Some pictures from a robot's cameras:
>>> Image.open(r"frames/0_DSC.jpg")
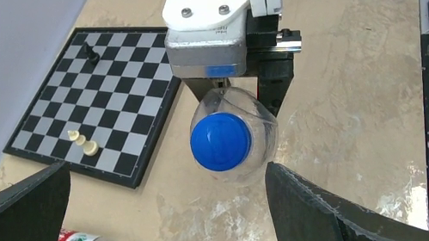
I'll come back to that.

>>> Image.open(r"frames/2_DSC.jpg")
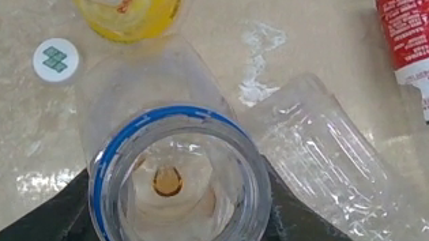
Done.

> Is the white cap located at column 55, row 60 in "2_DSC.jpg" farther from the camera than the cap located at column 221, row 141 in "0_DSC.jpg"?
yes
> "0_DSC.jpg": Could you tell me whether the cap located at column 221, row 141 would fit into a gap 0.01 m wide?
no
